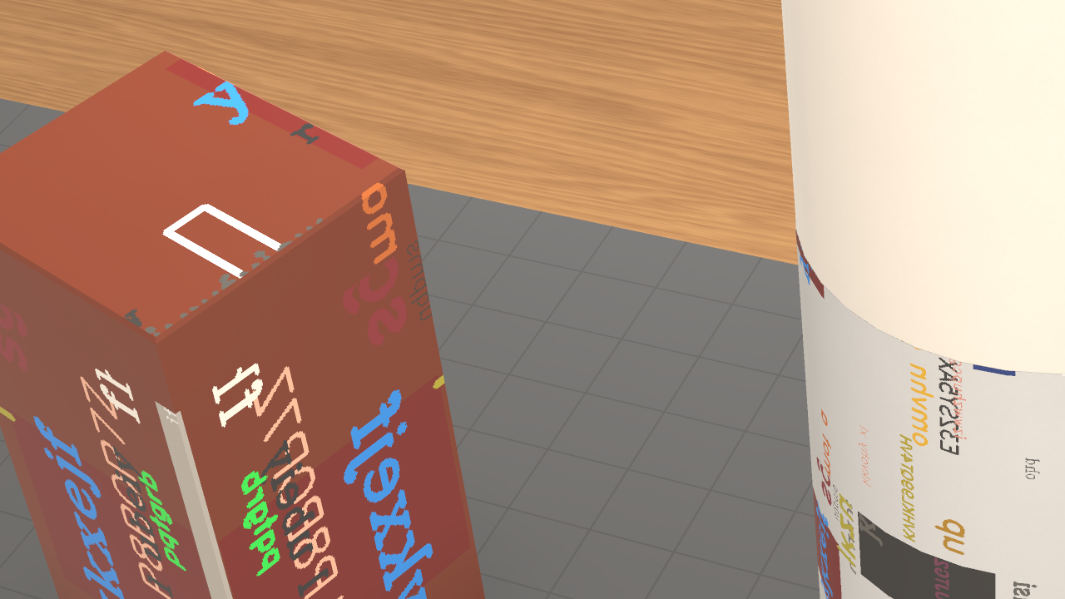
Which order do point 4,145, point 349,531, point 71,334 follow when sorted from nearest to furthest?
1. point 71,334
2. point 349,531
3. point 4,145

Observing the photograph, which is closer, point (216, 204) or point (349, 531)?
point (216, 204)

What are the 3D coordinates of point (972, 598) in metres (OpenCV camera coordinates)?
(0.076, 0.051, 0.434)

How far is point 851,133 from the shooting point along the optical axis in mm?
389

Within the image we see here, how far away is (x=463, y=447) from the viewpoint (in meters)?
0.629

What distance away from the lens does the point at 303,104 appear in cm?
189.6

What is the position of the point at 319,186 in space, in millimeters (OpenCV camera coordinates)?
(-42, -22, 496)

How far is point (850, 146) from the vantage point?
0.390 m

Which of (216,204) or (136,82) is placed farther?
(136,82)

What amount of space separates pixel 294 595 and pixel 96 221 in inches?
3.52

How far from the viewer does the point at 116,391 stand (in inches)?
19.32

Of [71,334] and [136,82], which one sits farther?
[136,82]

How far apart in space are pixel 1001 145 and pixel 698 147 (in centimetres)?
142.9

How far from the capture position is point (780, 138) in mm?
1793

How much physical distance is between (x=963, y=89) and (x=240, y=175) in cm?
18.1

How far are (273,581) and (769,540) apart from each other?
0.132 m

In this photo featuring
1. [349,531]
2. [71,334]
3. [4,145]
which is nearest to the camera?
[71,334]

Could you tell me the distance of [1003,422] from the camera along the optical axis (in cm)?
40.5

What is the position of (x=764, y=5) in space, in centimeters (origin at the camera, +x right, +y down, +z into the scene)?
(17.7, -22.4, 192.6)

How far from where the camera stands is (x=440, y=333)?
0.664m

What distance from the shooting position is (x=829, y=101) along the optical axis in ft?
1.280

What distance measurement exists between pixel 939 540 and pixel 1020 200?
7.7 centimetres

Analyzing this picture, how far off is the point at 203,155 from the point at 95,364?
49 millimetres
